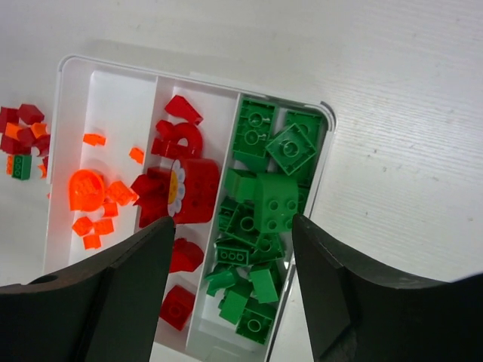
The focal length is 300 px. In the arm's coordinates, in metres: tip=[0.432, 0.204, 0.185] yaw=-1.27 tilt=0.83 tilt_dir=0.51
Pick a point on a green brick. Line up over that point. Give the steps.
Green brick: at (290, 148)
Spot straight below the gripper: (263, 199)
Gap right in the image ≈ 0.021 m
Gap up in the image ≈ 0.041 m
Image right, in the arm's axes = (cos(yaw), sin(yaw)) = (cos(-1.27), sin(-1.27)) = (0.296, -0.955)
Image up, in the arm's axes = (-sin(yaw), cos(yaw)) = (0.955, 0.296)
Move = gap right × image right + gap up × image up = 0.021 × (0.296, -0.955) + 0.041 × (0.955, 0.296) = (0.045, -0.008) m
Goal = tip + move = (0.432, 0.204) + (0.045, -0.008) = (0.477, 0.196) m
Length of the move = √(0.045² + (-0.008)²) = 0.046 m
Lined up before the move (within 0.02 m)? 0.046 ≥ 0.02, so no
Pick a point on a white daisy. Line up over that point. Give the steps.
White daisy: at (176, 184)
Spot straight below the gripper: (263, 199)
Gap right in the image ≈ -0.082 m
Gap up in the image ≈ 0.012 m
Image right, in the arm's axes = (cos(yaw), sin(yaw)) = (cos(-1.27), sin(-1.27)) = (0.296, -0.955)
Image up, in the arm's axes = (-sin(yaw), cos(yaw)) = (0.955, 0.296)
Move = gap right × image right + gap up × image up = -0.082 × (0.296, -0.955) + 0.012 × (0.955, 0.296) = (-0.013, 0.082) m
Goal = tip + move = (0.432, 0.204) + (-0.013, 0.082) = (0.419, 0.286) m
Length of the move = √((-0.013)² + 0.082²) = 0.083 m
Lined up before the move (within 0.02 m)? 0.083 ≥ 0.02, so no
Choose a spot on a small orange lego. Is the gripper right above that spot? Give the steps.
Small orange lego: at (136, 154)
Spot straight below the gripper: (263, 199)
Gap right in the image ≈ -0.141 m
Gap up in the image ≈ 0.042 m
Image right, in the arm's axes = (cos(yaw), sin(yaw)) = (cos(-1.27), sin(-1.27)) = (0.296, -0.955)
Image up, in the arm's axes = (-sin(yaw), cos(yaw)) = (0.955, 0.296)
Move = gap right × image right + gap up × image up = -0.141 × (0.296, -0.955) + 0.042 × (0.955, 0.296) = (-0.002, 0.147) m
Goal = tip + move = (0.432, 0.204) + (-0.002, 0.147) = (0.430, 0.351) m
Length of the move = √((-0.002)² + 0.147²) = 0.147 m
Lined up (within 0.02 m)? 0.147 ≥ 0.02, so no
